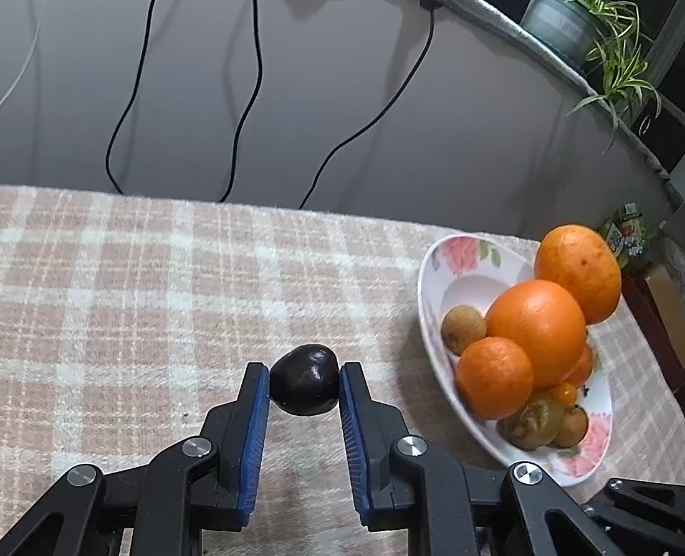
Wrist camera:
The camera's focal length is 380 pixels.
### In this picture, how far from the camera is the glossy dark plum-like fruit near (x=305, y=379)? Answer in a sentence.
It's roughly 119 mm from the lens.

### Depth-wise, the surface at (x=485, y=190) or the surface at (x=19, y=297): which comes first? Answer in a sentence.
I'd say the surface at (x=19, y=297).

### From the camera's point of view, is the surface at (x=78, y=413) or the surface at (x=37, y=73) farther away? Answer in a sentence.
My answer is the surface at (x=37, y=73).

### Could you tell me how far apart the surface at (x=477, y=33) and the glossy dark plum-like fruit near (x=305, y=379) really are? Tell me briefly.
About 419 mm.

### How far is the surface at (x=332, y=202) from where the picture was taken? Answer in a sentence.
The surface at (x=332, y=202) sits about 501 mm away.

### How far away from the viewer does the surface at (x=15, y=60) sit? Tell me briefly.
Estimated at 213 mm.

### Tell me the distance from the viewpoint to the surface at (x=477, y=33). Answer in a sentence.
The surface at (x=477, y=33) sits about 350 mm away.

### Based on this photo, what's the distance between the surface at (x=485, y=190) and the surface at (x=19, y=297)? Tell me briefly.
Straight line: 596 mm.

